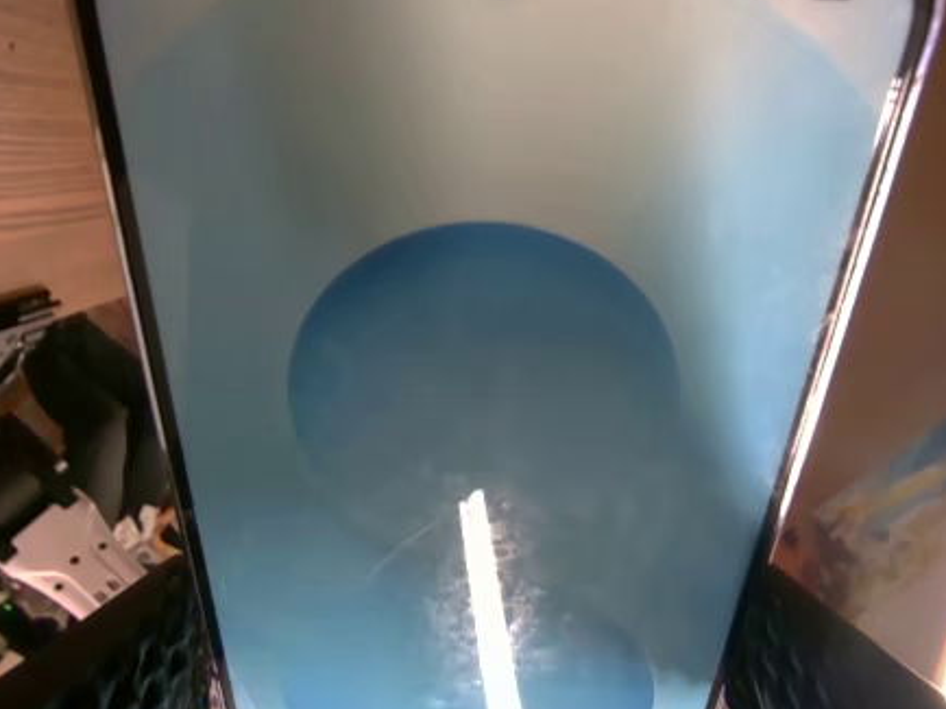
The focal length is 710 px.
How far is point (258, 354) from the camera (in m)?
0.074
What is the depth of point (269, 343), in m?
0.073
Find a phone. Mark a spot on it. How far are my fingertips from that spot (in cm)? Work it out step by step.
Where the fingertips would meet: at (465, 592), depth ≈ 9.5 cm
Phone: at (502, 169), depth ≈ 6.5 cm
Forward = object depth - fingertip depth = 6.5 - 9.5 = -3.0 cm
Right of the fingertips ≈ 0.4 cm
Down from the fingertips ≈ -5.0 cm
Straight-line distance = sqrt(forward^2 + right^2 + down^2) = sqrt((-3.0)^2 + 0.4^2 + (-5.0)^2) = 5.8 cm
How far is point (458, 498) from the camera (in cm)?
8.2
